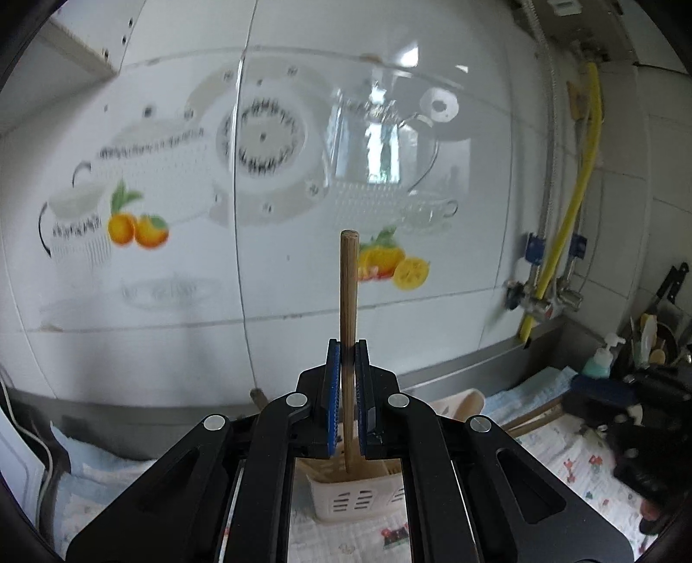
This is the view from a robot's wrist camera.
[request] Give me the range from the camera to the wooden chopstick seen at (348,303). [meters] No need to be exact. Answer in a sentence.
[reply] Seen from the camera, the wooden chopstick seen at (348,303) lies at a depth of 0.11 meters.
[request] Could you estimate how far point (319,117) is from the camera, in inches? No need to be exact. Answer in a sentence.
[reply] The distance from the camera to point (319,117) is 8 inches.
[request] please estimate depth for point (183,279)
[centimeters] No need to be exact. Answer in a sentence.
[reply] The range from the camera to point (183,279) is 20 centimeters.
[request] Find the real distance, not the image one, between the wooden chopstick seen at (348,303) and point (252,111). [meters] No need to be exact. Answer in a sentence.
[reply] distance from the wooden chopstick seen at (348,303) to point (252,111) is roughly 0.18 meters
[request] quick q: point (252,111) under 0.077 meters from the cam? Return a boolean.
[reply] False
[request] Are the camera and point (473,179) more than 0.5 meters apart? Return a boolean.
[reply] False
